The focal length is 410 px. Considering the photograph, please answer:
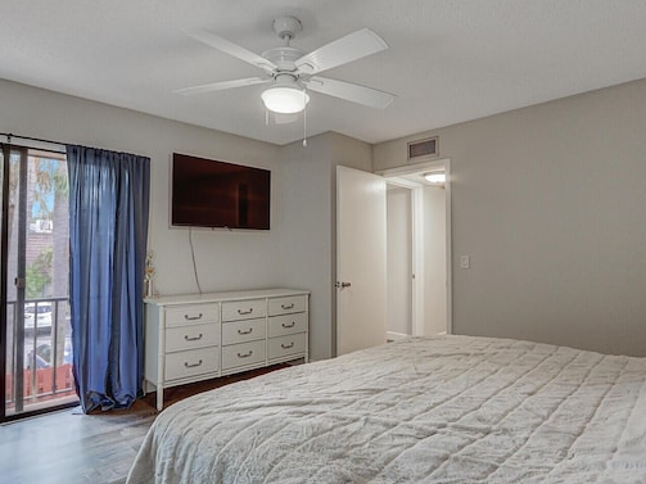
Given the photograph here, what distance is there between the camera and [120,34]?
220cm

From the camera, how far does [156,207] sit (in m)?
3.62

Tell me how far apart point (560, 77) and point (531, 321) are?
1843 millimetres

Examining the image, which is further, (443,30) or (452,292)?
(452,292)

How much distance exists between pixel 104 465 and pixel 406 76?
3088 millimetres

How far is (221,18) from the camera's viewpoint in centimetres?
208

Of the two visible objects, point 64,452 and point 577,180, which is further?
point 577,180

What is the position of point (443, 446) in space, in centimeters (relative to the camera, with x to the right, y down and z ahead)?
(33, 57, 117)

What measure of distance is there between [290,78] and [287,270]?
2.72 m

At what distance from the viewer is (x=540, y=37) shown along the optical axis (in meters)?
2.35

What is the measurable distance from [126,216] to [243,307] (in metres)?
1.26

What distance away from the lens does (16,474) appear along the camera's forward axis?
86.4 inches

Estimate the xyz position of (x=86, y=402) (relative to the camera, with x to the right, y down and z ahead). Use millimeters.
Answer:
(-1802, 1222, 3033)

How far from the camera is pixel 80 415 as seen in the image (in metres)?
3.01

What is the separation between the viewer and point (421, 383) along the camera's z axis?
174cm

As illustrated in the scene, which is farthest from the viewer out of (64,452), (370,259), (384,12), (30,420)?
(370,259)

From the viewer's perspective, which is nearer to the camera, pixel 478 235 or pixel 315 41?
pixel 315 41

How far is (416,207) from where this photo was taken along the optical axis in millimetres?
5526

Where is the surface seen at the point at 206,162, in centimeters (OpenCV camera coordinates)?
(-112, -76, 385)

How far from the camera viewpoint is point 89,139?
10.6 ft

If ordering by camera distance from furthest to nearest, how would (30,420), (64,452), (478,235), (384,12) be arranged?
(478,235) → (30,420) → (64,452) → (384,12)

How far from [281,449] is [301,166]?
3589 millimetres

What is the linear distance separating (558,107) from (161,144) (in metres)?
3.34
